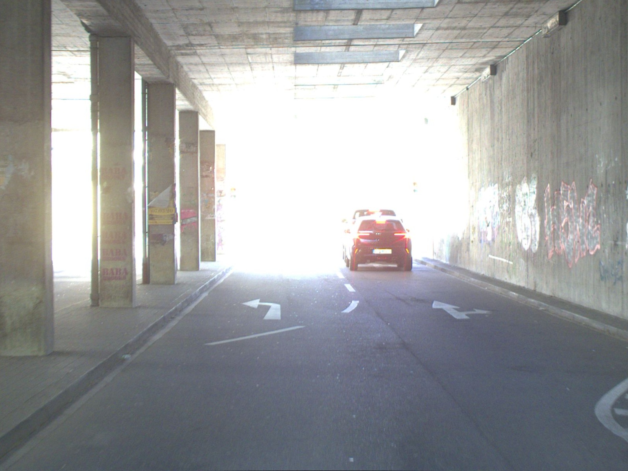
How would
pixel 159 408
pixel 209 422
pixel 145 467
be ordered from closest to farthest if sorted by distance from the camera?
pixel 145 467 → pixel 209 422 → pixel 159 408

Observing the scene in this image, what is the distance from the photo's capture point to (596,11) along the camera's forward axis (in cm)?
2148

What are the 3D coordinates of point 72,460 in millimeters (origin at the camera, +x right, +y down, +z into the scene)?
(-1481, 1368, 8241)

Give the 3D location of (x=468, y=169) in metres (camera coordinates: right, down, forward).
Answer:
(4.45, -1.89, 38.72)

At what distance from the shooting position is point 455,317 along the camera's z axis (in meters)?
20.4

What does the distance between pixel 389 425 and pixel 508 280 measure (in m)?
20.3

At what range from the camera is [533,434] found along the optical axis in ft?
31.2

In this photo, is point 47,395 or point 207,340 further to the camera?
point 207,340

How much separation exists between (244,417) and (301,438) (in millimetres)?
1092

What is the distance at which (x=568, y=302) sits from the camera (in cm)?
2278

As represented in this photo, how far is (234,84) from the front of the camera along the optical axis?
112ft

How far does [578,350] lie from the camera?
50.7 feet

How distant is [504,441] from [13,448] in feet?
10.7

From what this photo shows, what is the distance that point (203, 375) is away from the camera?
41.7ft

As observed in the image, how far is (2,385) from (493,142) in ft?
78.2

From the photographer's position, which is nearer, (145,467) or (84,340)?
(145,467)

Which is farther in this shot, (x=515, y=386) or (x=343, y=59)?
(x=343, y=59)

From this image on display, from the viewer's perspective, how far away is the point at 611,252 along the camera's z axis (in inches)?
812

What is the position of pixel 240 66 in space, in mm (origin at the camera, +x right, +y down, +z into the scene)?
(-1633, -3727, 29762)

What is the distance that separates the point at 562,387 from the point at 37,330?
510 centimetres

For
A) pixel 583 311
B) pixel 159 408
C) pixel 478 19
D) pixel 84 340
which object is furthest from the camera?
pixel 478 19

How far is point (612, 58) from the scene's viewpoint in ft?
66.8

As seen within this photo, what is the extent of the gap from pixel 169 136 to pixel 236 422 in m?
18.1
